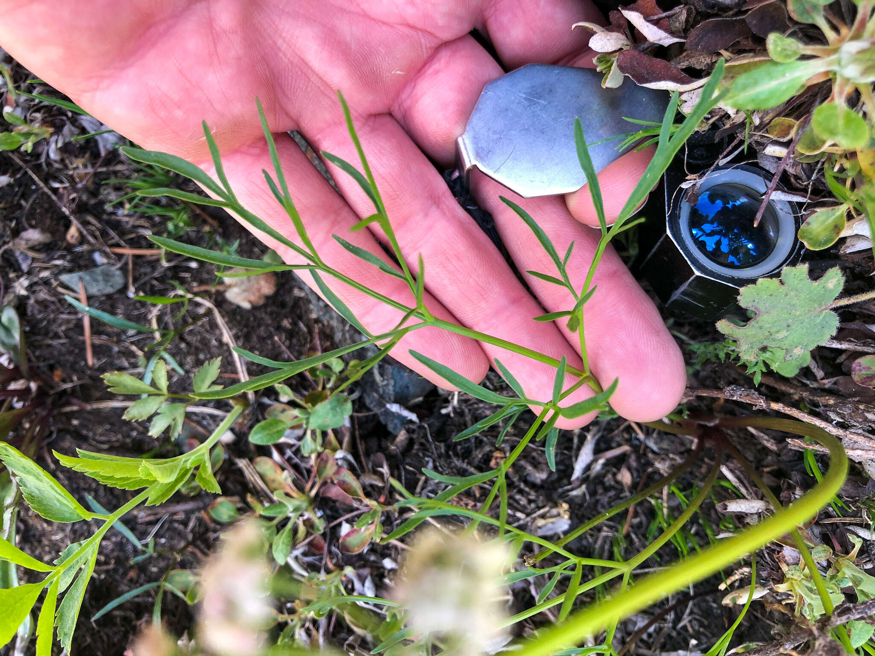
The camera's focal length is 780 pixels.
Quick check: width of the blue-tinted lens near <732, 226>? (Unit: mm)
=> About 18 mm, judging by the image.
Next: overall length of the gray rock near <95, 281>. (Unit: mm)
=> Estimated 17 mm.
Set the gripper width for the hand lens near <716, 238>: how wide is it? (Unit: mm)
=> About 28 mm, judging by the image.
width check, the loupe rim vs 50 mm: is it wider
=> No
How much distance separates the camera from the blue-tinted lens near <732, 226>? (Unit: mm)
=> Approximately 159 mm.
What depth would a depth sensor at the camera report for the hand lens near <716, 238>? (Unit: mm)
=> That's 159 mm.
